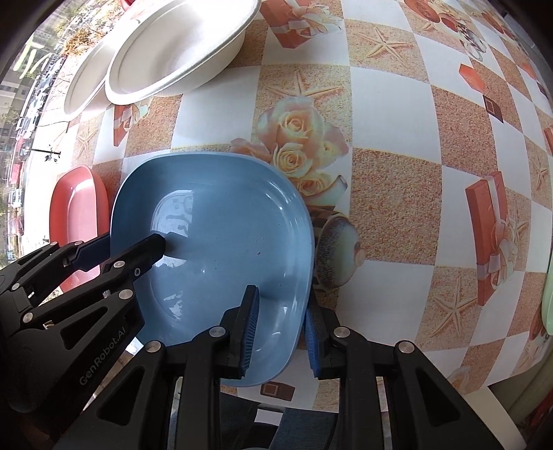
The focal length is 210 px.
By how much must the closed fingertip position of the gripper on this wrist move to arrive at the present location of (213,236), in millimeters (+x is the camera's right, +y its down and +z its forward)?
(-43, -37, 3)

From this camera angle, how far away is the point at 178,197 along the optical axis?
0.14 meters

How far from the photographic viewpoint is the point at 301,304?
108 mm

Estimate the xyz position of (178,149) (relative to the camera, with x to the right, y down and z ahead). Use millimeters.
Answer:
(-74, -65, 137)

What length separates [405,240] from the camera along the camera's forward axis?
11.3cm

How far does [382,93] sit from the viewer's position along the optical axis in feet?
0.35

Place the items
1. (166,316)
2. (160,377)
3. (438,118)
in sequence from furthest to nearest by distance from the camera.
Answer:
1. (166,316)
2. (438,118)
3. (160,377)

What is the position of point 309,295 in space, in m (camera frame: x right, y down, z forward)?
(0.015, 0.030, 0.105)

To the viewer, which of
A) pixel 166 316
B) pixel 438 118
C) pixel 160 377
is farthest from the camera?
pixel 166 316

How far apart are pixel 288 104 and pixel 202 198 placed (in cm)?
8.3

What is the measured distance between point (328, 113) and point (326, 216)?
0.215 ft

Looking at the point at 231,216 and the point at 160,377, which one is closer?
the point at 160,377

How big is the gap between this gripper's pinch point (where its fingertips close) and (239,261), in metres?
0.03

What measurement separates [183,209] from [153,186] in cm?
3.0

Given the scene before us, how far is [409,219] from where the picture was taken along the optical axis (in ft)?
0.36

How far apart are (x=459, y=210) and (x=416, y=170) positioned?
0.04m

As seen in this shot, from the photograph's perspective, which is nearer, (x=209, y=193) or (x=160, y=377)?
(x=160, y=377)

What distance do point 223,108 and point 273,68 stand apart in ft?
0.15

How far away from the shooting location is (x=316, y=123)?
11.7 cm

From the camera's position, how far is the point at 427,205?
10.8cm

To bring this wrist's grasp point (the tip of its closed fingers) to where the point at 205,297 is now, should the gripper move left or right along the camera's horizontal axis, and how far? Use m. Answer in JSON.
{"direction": "left", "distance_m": 0.050}

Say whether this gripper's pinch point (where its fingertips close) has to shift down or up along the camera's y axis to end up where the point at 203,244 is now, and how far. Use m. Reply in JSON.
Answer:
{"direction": "up", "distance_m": 0.031}

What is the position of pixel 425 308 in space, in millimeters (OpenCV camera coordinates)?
(99, 48, 112)

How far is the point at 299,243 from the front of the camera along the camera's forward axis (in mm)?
115

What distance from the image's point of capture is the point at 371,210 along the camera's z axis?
0.12 metres

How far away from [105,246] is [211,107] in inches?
5.07
